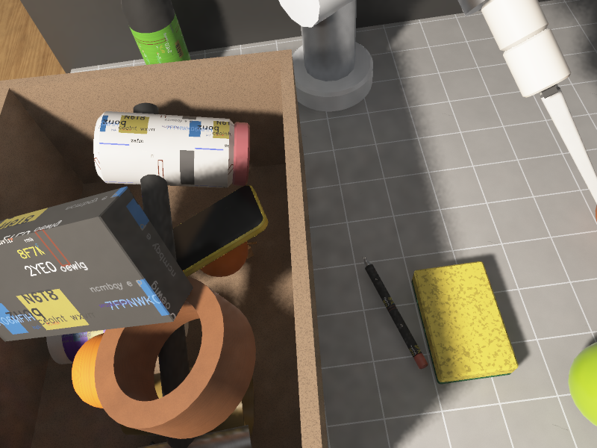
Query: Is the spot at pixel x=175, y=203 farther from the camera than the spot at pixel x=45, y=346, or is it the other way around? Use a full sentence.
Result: Of the spot at pixel x=175, y=203 and the spot at pixel x=45, y=346, the more remote from the camera is the spot at pixel x=175, y=203.
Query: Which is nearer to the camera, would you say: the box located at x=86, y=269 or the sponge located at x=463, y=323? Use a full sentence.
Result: For the box located at x=86, y=269 versus the sponge located at x=463, y=323, closer to the camera is the box.
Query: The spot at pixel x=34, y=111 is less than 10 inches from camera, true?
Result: No
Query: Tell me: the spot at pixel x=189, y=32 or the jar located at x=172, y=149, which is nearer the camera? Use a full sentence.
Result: Depth-wise, of the spot at pixel x=189, y=32 and the jar located at x=172, y=149, the nearer is the jar located at x=172, y=149.
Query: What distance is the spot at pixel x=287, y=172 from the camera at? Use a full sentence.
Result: The picture puts the spot at pixel x=287, y=172 at a depth of 16.6 inches.
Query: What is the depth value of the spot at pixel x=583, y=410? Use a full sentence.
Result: The distance between the camera and the spot at pixel x=583, y=410 comes out to 17.0 inches.
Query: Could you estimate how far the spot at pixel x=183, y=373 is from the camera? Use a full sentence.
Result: In this image, the depth of the spot at pixel x=183, y=373 is roughly 16.5 inches.
